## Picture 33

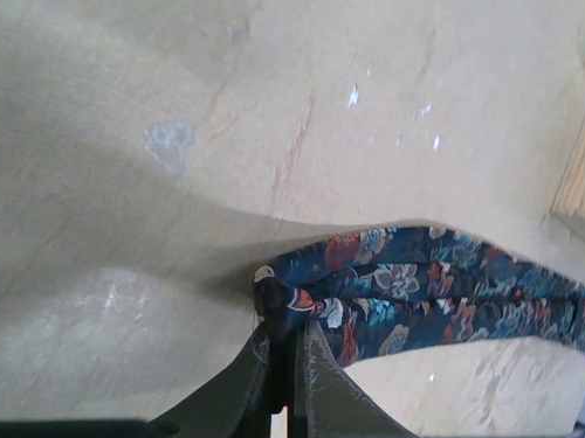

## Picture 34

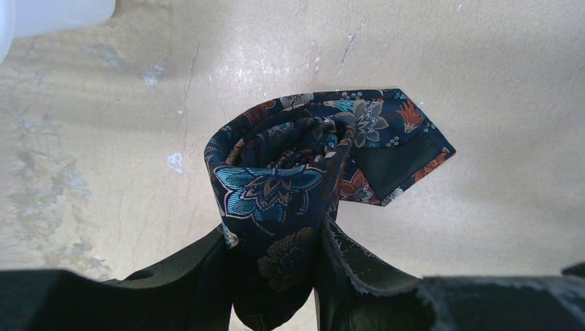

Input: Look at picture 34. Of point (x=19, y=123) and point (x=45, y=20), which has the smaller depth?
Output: point (x=45, y=20)
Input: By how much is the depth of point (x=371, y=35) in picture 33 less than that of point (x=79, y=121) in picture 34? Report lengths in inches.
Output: 1.6 inches
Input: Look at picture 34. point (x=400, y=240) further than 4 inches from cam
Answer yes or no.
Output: yes
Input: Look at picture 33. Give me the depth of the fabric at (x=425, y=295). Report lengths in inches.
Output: roughly 11.1 inches
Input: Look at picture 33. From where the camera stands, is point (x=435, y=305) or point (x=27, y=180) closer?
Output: point (x=27, y=180)
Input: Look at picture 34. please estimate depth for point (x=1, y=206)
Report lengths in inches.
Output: roughly 11.8 inches
